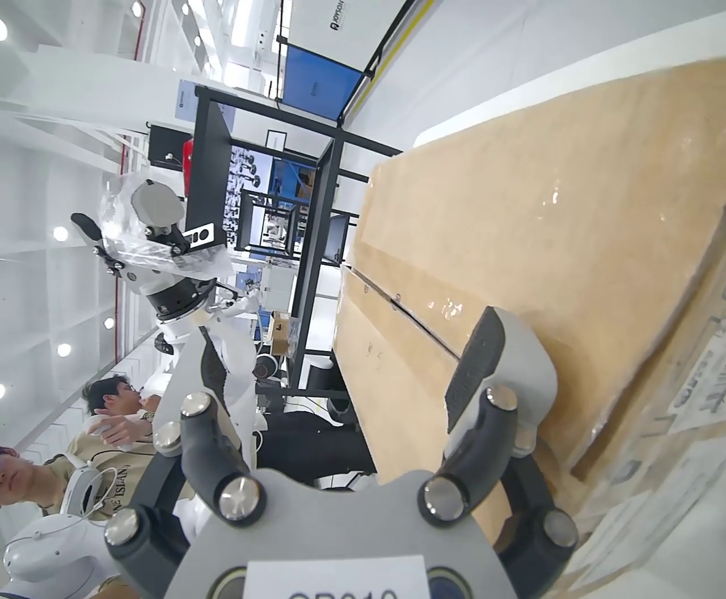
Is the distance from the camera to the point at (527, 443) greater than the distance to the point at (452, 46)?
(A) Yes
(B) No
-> B
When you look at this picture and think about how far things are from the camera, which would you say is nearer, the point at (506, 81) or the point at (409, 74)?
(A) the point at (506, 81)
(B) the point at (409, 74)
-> A
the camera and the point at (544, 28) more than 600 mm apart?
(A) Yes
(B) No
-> A
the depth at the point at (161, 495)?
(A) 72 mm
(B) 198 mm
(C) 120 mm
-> A
